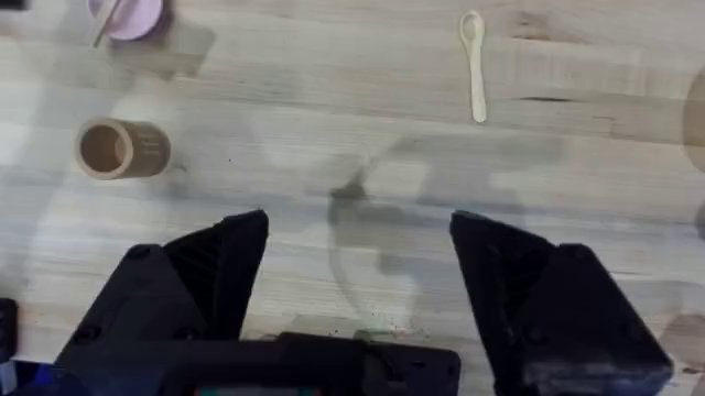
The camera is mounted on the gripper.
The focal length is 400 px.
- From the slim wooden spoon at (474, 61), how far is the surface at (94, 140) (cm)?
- around 38.2cm
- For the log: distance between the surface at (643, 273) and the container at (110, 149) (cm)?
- around 56.9cm
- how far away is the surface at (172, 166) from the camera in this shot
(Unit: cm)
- around 43.2cm
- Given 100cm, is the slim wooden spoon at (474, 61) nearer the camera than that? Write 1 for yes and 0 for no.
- 1
